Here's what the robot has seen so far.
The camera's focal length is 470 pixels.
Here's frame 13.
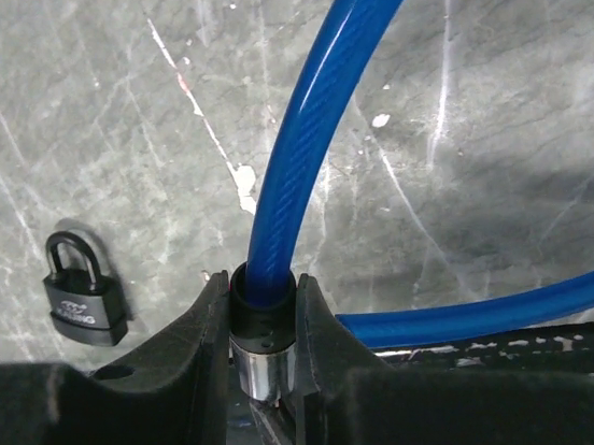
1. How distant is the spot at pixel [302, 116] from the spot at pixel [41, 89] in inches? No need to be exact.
Approximately 9 inches
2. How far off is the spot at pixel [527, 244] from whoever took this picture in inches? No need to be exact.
Approximately 9 inches
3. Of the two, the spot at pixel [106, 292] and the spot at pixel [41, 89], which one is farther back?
The spot at pixel [106, 292]
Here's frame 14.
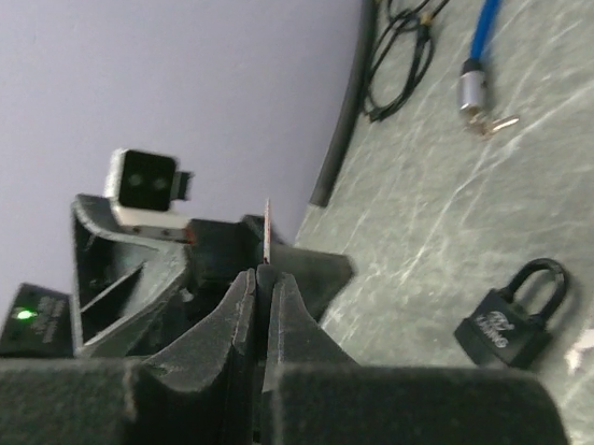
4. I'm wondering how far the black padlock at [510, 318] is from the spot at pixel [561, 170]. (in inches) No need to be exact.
Approximately 5 inches
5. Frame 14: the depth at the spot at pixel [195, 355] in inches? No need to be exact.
Approximately 3 inches
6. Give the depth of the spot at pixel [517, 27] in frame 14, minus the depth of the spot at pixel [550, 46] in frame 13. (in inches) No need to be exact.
11 inches
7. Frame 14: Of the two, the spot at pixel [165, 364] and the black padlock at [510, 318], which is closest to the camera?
The spot at pixel [165, 364]
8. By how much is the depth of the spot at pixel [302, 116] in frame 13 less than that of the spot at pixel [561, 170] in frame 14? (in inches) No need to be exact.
10 inches
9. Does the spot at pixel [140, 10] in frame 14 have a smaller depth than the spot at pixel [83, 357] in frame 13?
No
